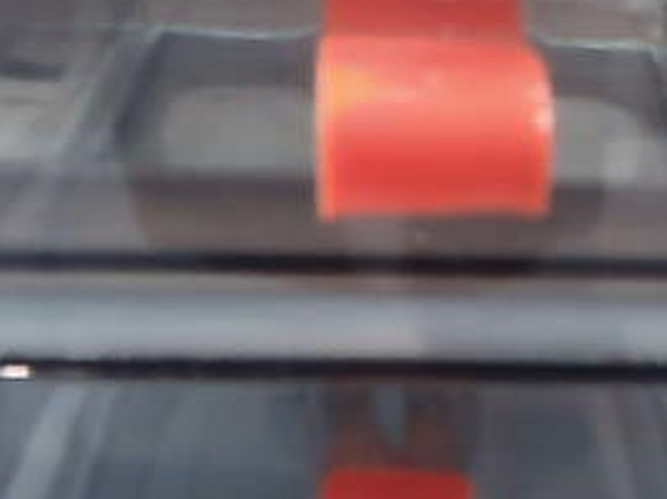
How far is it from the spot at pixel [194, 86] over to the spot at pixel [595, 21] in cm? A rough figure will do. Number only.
3
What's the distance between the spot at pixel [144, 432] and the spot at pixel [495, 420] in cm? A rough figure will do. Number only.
3
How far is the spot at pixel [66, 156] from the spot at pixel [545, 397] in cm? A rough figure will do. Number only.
5
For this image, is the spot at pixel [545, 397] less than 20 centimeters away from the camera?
Yes.
